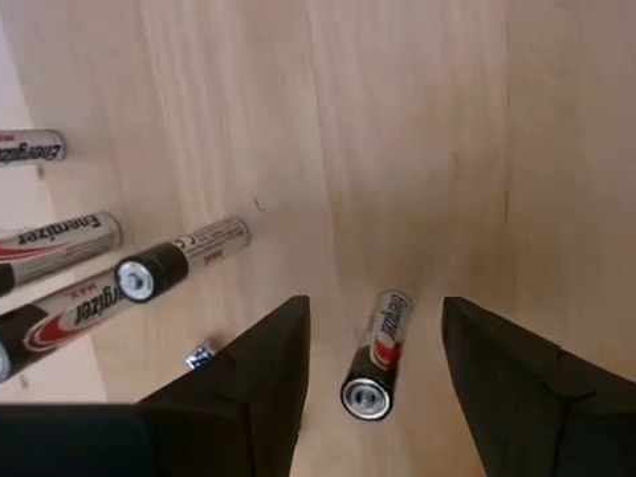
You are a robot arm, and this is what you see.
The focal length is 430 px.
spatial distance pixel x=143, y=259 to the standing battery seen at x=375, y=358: 5.1 cm
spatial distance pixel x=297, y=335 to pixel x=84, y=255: 7.7 cm
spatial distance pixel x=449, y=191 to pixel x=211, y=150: 6.6 cm
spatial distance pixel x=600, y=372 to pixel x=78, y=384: 16.5 cm
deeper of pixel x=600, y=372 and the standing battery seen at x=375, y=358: the standing battery seen at x=375, y=358
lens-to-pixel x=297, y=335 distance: 8.5 cm
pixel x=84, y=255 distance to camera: 12.8 cm
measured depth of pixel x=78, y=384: 16.0 cm
